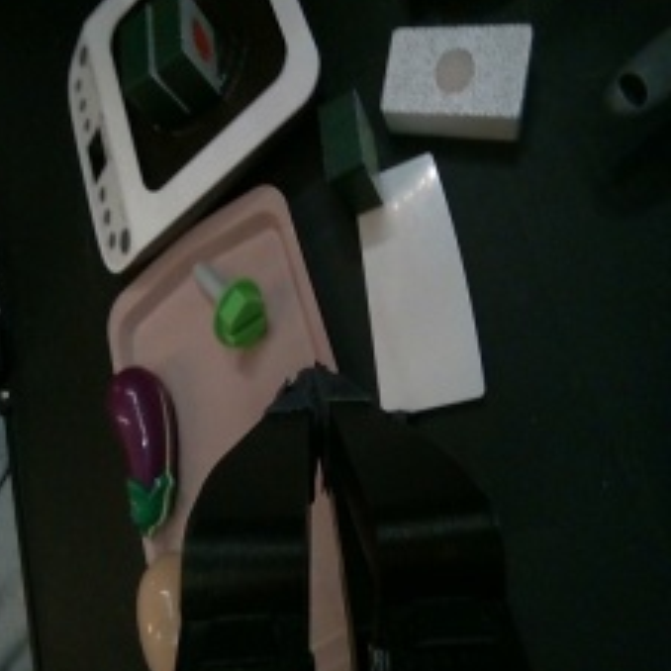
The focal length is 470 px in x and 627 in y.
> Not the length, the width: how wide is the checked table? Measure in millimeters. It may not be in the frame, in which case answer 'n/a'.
n/a
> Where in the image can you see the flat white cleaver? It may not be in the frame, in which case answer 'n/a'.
(420,277)
